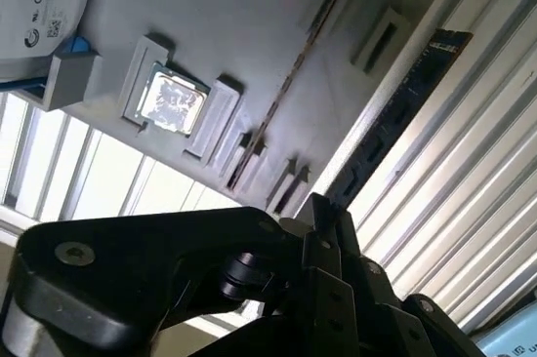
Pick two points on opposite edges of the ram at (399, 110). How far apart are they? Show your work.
Actual size ≈ 7.3 cm
Opposite edges: (334, 204), (455, 31)
Apparent size = √((455 − 334)² + (204 − 31)²) = 211 px
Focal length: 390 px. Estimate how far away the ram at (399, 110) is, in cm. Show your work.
Distance = focal length × actual size ÷ apparent size = 390 × 7.3 ÷ 211 = 13.5 cm
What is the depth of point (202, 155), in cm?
25.8
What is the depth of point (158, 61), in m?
0.229
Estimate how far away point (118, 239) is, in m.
0.081
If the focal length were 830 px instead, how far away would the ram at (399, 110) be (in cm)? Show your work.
Distance = focal length × actual size ÷ apparent size = 830 × 7.3 ÷ 211 = 28.7 cm
